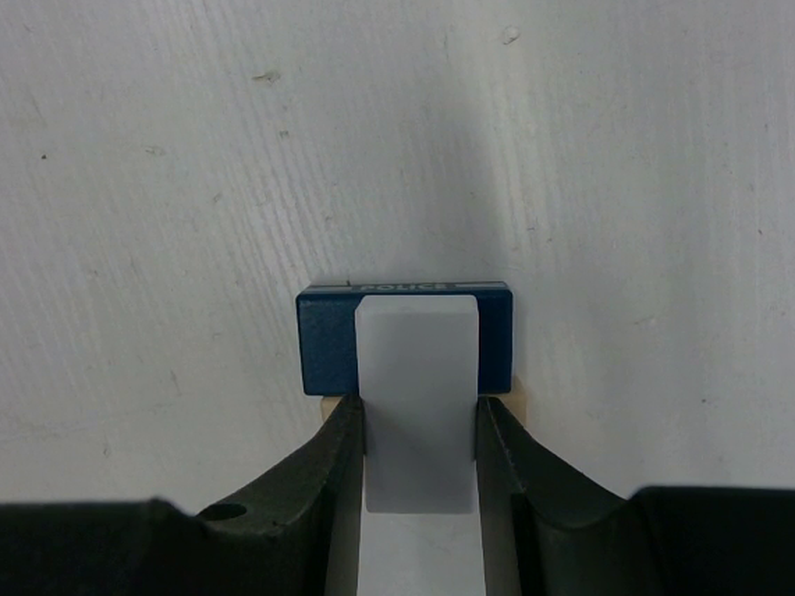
**Question:** to avoid bumping into the tan block @ (520, 400), should the gripper go left or right?
[a] right [b] left
**Answer:** b

**Question:** Express, in the camera's frame, the shift needed to bring the blue block @ (330, 341) to the location of the tan block @ (520, 400): left/right, up/down, forward/back.
[a] right: 0.05 m, down: 0.02 m and forward: 0.01 m [b] left: 0.05 m, down: 0.02 m and forward: 0.01 m
**Answer:** a

**Question:** how far and which way, in camera directions (left/right, up/down, forward/back), is the slab @ (418, 362) from the tan block @ (520, 400)?
[a] left: 0.03 m, up: 0.01 m and back: 0.02 m [b] right: 0.03 m, up: 0.01 m and back: 0.02 m
**Answer:** a

